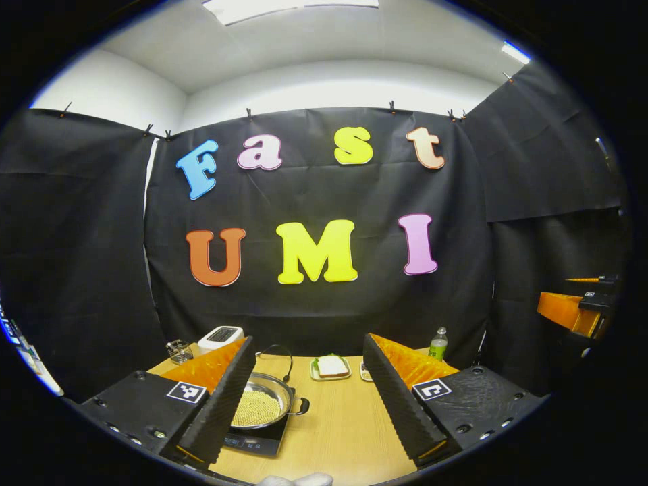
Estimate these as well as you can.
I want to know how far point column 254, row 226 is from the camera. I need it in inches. 36.8 in
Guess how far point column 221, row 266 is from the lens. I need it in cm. 92.0 cm
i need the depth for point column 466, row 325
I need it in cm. 83.6 cm
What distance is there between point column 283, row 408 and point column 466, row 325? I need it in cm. 93.3 cm
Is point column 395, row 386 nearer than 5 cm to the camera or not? no
